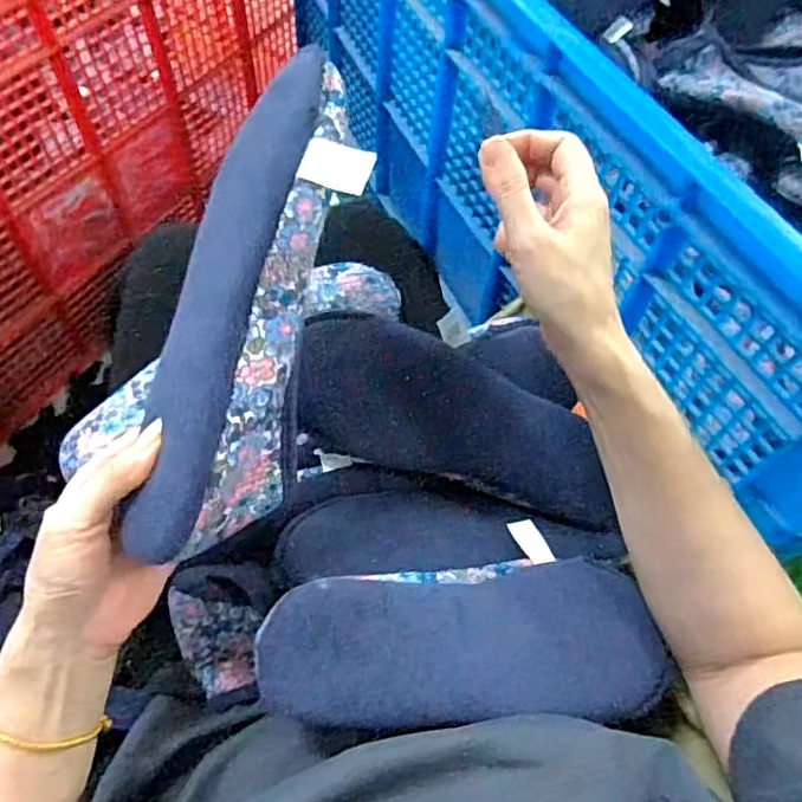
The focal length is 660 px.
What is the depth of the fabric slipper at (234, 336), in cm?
32.3
